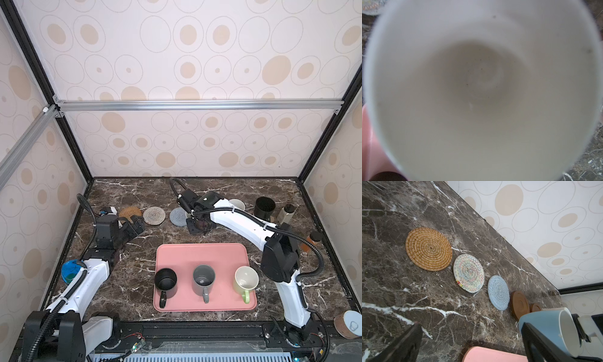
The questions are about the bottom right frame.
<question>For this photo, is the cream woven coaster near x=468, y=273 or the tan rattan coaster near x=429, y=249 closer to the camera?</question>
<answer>The tan rattan coaster.</answer>
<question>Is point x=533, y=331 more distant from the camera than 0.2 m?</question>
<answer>No.</answer>
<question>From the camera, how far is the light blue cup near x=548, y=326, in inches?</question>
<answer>9 in.</answer>
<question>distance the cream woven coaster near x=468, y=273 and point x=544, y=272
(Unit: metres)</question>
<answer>0.63 m.</answer>
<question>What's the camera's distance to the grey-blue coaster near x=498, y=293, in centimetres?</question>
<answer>34 cm.</answer>
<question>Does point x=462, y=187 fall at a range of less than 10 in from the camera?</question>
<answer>No.</answer>
